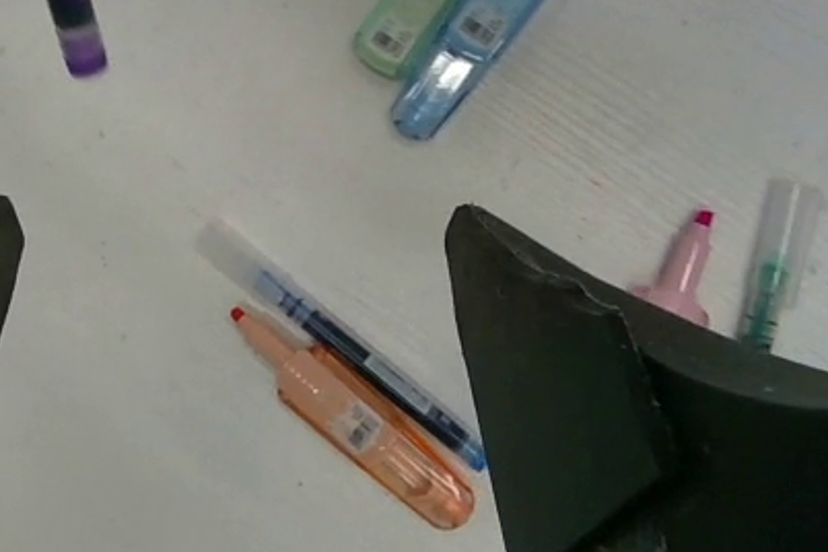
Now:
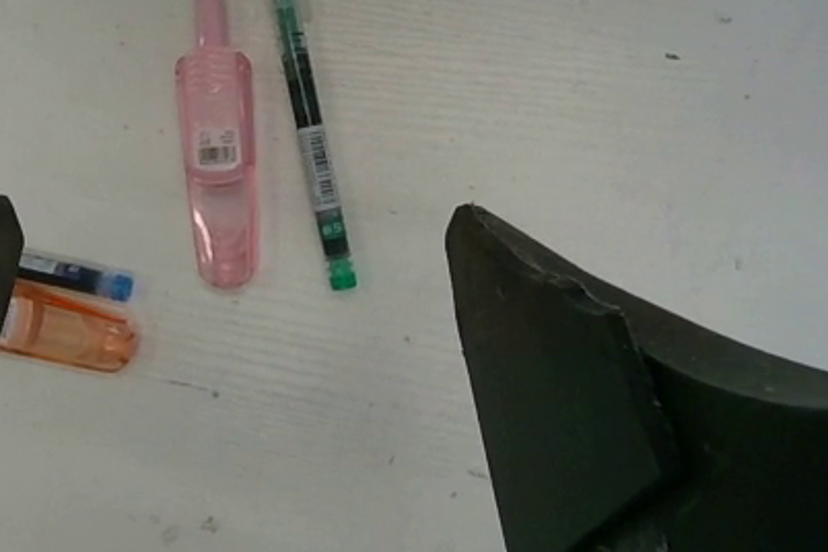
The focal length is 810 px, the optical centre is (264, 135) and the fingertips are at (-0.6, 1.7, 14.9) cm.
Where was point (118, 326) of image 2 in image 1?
[463, 492]
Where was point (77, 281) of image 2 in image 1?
[444, 432]
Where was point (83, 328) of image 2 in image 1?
[430, 475]
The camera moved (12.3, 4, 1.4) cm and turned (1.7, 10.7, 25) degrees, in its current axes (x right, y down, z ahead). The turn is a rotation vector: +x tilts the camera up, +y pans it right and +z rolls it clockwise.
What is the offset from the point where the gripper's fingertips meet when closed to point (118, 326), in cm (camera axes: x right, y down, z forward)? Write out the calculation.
In image 1: (463, 492)
Lens distortion: small
Without the rotation = (463, 492) rotated by (-1.7, -10.7, -25) degrees = (445, 421)
Parallax in x = 445 - 118 = 327 px
Pixels from centre = 445 - 264 = 181 px
Depth = (focal length × move right - pixels from centre × move ahead) / parallax = (810 × 12.3 - 181 × 1.4) / 327 = (9963 - 253.4) / 327 = 9709.6 / 327 = 29.7 cm
Right of the camera = (x - centre x) × depth / focal length = (118 - 264) × 29.7 / 810 = -5.4 cm
Down from the camera = (y - centre y) × depth / focal length = (326 - 135) × 29.7 / 810 = 7.0 cm
From the fingertips = (right, down, depth) - fingertips = (-5.4, 7.0, 29.7) - (-0.6, 1.7, 14.9) = (-4.8, 5.3, 14.8) cm
If I closed now, would that point be between the fingertips? no
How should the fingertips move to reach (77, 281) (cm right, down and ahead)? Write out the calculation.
In image 1: (444, 432)
Lens distortion: small
Without the rotation = (444, 432) rotated by (-1.7, -10.7, -25) degrees = (405, 378)
Parallax in x = 405 - 77 = 328 px
Pixels from centre = 405 - 264 = 141 px
Depth = (focal length × move right - pixels from centre × move ahead) / parallax = (810 × 12.3 - 141 × 1.4) / 328 = (9963 - 197.4) / 328 = 9765.6 / 328 = 29.8 cm
Right of the camera = (x - centre x) × depth / focal length = (77 - 264) × 29.8 / 810 = -6.9 cm
Down from the camera = (y - centre y) × depth / focal length = (281 - 135) × 29.8 / 810 = 5.4 cm
From the fingertips = (right, down, depth) - fingertips = (-6.9, 5.4, 29.8) - (-0.6, 1.7, 14.9) = (-6.3, 3.7, 14.9) cm
If I closed now, would that point be between the fingertips? no
